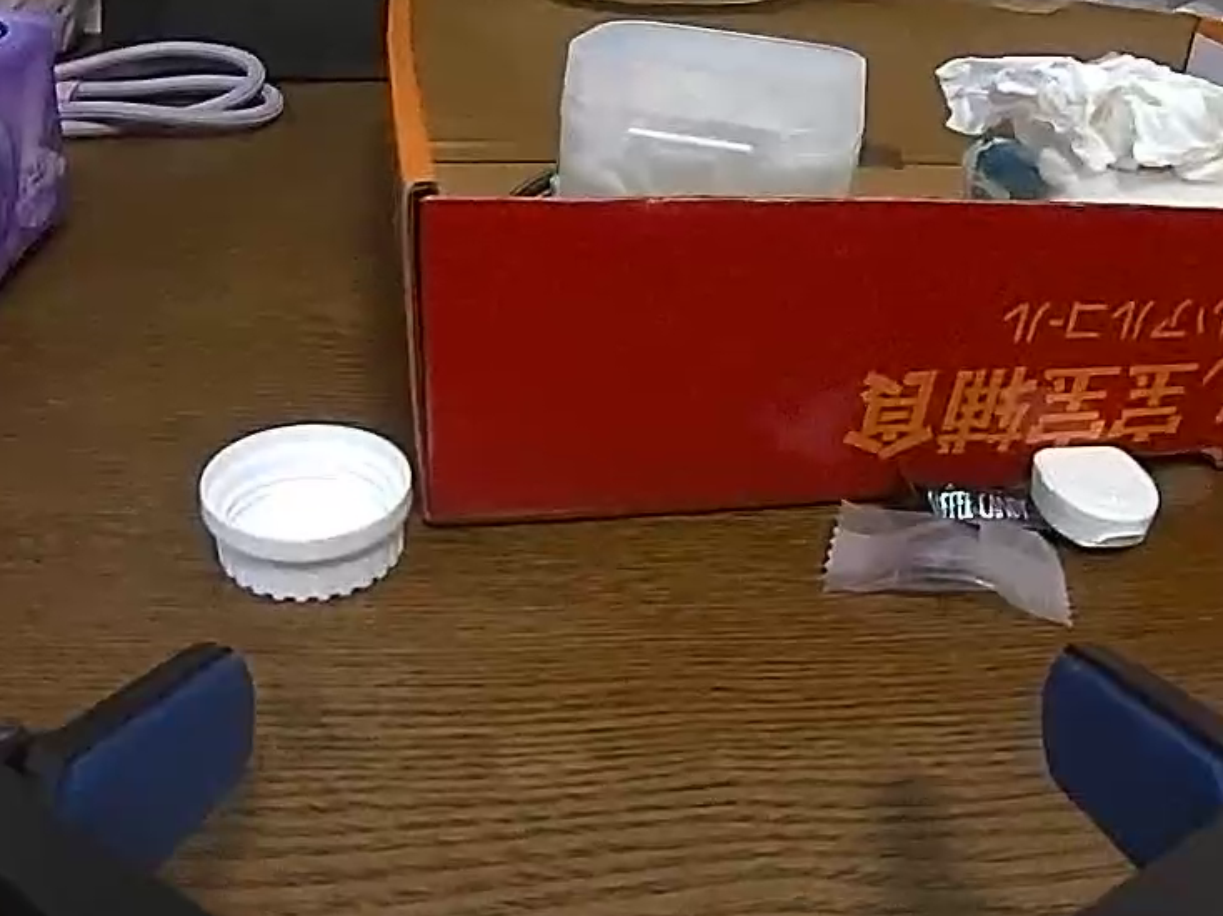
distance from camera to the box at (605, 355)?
240 mm.
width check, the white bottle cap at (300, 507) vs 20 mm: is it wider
Yes.
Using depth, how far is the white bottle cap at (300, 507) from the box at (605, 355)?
65 mm.
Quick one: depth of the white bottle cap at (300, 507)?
228 mm.
